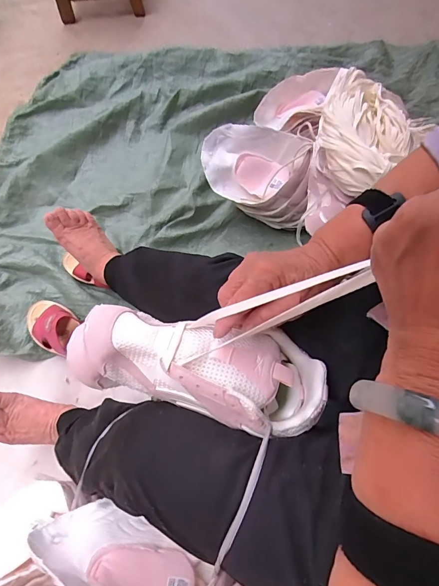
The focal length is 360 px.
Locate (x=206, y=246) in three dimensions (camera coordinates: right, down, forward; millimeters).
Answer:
(-30, -108, 844)

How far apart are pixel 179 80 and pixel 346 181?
2.273 ft

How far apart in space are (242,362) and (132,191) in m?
0.660

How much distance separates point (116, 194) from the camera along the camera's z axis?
2.915 feet

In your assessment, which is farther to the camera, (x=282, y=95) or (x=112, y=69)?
(x=112, y=69)

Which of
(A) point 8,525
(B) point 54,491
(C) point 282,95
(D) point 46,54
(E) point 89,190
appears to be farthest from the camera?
(D) point 46,54

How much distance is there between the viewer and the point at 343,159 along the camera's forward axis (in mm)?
632

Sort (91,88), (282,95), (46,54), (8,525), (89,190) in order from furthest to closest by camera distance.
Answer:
1. (46,54)
2. (91,88)
3. (89,190)
4. (282,95)
5. (8,525)

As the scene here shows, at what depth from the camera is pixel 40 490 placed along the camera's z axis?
0.574 meters

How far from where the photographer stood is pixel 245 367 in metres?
0.343

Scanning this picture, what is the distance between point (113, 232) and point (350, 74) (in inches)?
24.32

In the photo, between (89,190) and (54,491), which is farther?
(89,190)

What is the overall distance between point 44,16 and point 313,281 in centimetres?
141.1

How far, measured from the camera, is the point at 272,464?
12.31 inches

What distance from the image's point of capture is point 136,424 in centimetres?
34.8

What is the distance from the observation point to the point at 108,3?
114.0 centimetres

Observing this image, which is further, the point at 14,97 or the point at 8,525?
the point at 14,97

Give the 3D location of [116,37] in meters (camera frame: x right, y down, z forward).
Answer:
(-0.343, -0.851, 1.209)

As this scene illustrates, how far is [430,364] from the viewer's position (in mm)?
142

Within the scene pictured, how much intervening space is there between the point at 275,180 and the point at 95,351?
1.881 ft

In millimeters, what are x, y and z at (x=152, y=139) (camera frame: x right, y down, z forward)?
(-179, -408, 968)

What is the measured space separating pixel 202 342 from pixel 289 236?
54.7 cm

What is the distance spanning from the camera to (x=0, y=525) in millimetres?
515
